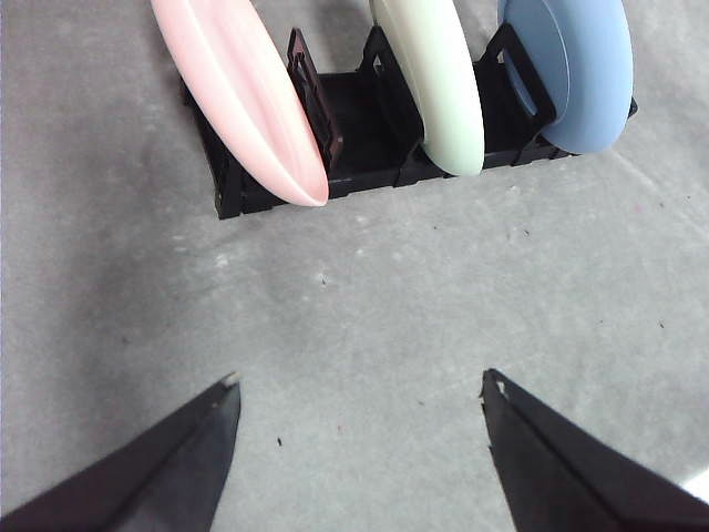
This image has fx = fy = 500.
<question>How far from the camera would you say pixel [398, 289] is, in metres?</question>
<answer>0.417m</answer>
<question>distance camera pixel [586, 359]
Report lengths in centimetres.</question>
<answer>45.2cm</answer>
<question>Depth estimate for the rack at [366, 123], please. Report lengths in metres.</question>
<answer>0.459m</answer>
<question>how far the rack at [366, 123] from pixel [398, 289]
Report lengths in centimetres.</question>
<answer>15.8cm</answer>
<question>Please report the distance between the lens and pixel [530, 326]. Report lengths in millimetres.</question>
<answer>445mm</answer>
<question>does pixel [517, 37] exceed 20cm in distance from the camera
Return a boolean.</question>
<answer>true</answer>
